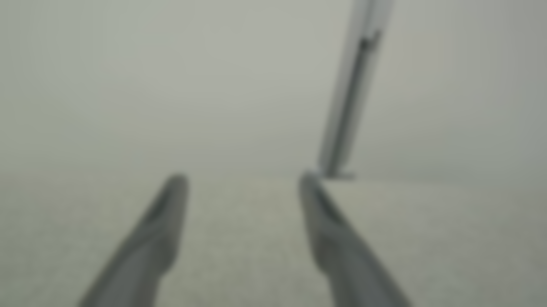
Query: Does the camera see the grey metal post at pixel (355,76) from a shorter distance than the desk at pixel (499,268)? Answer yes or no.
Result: No.
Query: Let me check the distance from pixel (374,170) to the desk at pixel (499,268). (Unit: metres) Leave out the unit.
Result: 0.467
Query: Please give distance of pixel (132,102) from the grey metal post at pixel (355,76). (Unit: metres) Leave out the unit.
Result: 0.420
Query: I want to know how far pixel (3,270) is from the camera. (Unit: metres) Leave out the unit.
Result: 0.145
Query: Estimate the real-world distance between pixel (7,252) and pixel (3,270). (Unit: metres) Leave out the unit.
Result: 0.018
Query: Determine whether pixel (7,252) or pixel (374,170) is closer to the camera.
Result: pixel (7,252)
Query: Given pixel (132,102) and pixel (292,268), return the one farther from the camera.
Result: pixel (132,102)
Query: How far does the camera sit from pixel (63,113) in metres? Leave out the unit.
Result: 0.504
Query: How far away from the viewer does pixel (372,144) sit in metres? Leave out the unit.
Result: 0.629
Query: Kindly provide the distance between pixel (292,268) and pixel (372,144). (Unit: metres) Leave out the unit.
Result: 0.501
